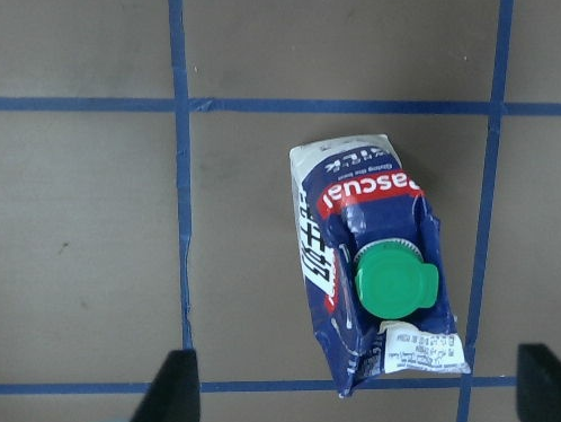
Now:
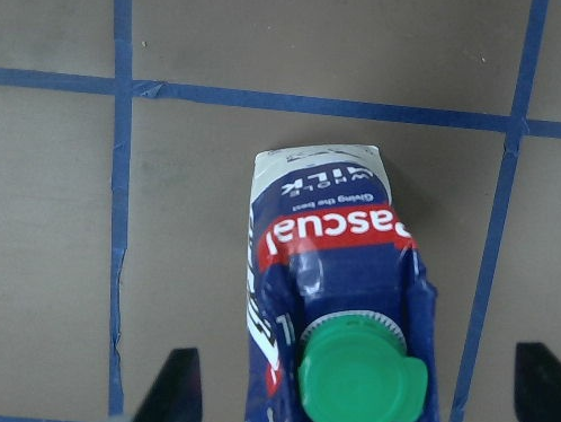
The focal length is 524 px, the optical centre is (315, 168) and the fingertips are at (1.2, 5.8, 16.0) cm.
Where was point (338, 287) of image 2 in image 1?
[375, 224]
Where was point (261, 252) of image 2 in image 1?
[322, 207]
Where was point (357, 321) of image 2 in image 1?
[390, 245]
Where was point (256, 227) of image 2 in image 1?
[309, 195]
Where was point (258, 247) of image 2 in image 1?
[318, 205]
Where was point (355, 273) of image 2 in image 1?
[385, 215]
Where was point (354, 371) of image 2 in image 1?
[391, 275]
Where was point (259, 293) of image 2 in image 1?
[325, 232]
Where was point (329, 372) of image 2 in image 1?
[375, 278]
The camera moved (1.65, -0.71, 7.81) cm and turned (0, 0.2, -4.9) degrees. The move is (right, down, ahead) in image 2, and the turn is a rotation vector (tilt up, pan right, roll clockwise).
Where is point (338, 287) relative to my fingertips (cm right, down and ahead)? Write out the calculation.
Same point in image 1: (375, 224)
Lens distortion: small
Without the rotation = (375, 224) rotated by (0, -0.2, 4.9) degrees = (368, 229)
Parallax in y = 229 − 287 = -58 px
Pixels from centre = 229 − 168 = 61 px
Depth = (focal length × move down − pixels from centre × move ahead) ÷ parallax = (524 × (-0.71) − 61 × 7.81) ÷ (-58) = (-372.04 − 476.41) ÷ (-58) = -848.45 ÷ (-58) = 14.6 cm
Right of the camera = (x − centre x) × depth ÷ focal length = (338 − 315) × 14.6 ÷ 524 = 0.6 cm
Down from the camera = (y − centre y) × depth ÷ focal length = (287 − 168) × 14.6 ÷ 524 = 3.3 cm
From the fingertips = (right, down, depth) − fingertips = (0.6, 3.3, 14.6) − (1.2, 5.8, 16.0) = (-0.6, -2.5, -1.4) cm
Between the fingers? no
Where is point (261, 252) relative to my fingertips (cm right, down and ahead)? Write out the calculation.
Same point in image 1: (322, 207)
Lens distortion: small
Without the rotation = (322, 207) rotated by (0, -0.2, 4.9) degrees = (317, 207)
Parallax in x = 317 − 261 = 56 px
Pixels from centre = 317 − 315 = 2 px
Depth = (focal length × move right − pixels from centre × move ahead) ÷ parallax = (524 × 1.65 − 2 × 7.81) ÷ 56 = (864.6 − 15.62) ÷ 56 = 848.98 ÷ 56 = 15.2 cm
Right of the camera = (x − centre x) × depth ÷ focal length = (261 − 315) × 15.2 ÷ 524 = -1.6 cm
Down from the camera = (y − centre y) × depth ÷ focal length = (252 − 168) × 15.2 ÷ 524 = 2.4 cm
From the fingertips = (right, down, depth) − fingertips = (-1.6, 2.4, 15.2) − (1.2, 5.8, 16.0) = (-2.8, -3.4, -0.8) cm
Between the fingers? no
